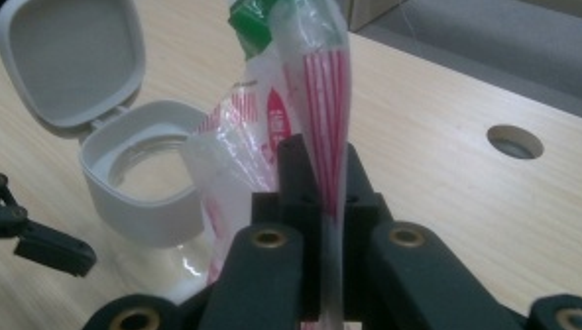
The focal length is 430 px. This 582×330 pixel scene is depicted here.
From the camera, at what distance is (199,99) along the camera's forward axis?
1.412 feet

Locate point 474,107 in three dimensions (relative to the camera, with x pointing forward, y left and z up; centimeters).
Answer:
(44.4, -18.8, 6.0)

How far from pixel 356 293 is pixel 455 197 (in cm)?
29.8

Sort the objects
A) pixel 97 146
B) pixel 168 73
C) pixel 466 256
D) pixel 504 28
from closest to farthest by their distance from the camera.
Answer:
pixel 97 146 → pixel 466 256 → pixel 168 73 → pixel 504 28

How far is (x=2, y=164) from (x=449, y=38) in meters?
1.92

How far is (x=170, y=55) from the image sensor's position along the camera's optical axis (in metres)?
0.49

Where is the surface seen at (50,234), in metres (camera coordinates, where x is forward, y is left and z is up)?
(0.221, 0.127, -0.037)

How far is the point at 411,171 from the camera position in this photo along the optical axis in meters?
0.37

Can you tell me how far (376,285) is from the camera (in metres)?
0.07

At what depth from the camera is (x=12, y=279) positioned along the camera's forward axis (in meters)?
0.28

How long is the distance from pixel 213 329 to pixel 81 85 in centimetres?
21.6

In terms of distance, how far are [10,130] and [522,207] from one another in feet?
1.47

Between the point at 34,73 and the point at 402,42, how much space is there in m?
1.83

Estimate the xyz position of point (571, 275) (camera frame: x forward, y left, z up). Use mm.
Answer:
(307, -192, -76)

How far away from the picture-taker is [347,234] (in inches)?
3.14

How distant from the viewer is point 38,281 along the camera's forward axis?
0.28 m

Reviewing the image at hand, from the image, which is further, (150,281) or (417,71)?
(417,71)

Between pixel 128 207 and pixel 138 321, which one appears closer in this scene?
pixel 138 321

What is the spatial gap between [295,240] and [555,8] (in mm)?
1720

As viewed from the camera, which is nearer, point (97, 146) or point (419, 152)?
point (97, 146)

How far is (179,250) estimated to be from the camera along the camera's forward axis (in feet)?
0.99

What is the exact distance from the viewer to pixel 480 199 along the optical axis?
0.35 metres

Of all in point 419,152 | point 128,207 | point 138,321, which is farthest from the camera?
point 419,152
